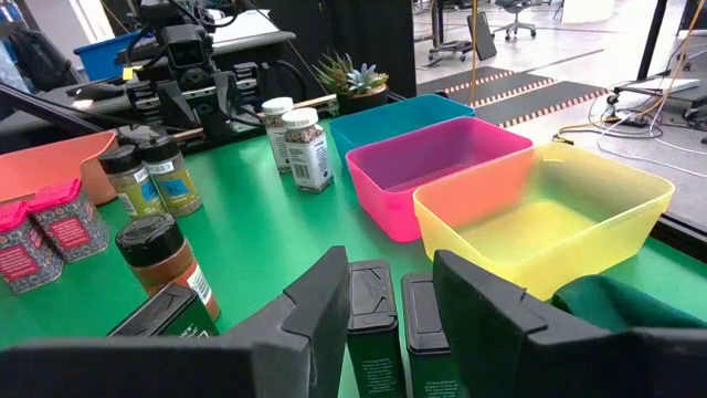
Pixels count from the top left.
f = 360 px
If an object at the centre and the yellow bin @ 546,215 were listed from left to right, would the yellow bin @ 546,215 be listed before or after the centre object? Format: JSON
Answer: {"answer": "after"}
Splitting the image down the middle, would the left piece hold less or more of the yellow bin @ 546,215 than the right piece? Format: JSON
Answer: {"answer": "less"}
